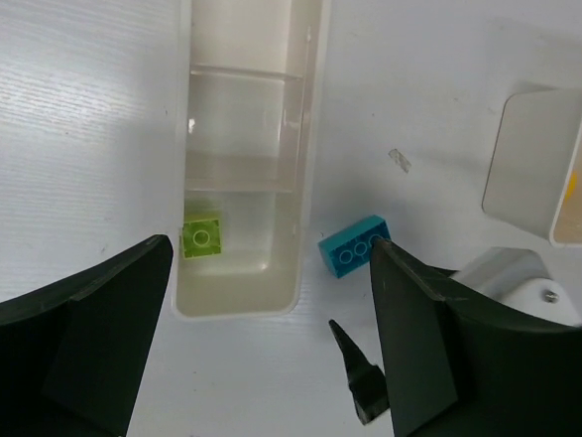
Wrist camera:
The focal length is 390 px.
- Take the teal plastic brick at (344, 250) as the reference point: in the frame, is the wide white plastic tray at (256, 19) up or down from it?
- up
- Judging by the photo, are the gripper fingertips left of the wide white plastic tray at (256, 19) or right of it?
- right
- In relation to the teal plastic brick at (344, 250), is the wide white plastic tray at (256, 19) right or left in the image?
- left
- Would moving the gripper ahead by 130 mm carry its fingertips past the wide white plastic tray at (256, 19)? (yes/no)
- no
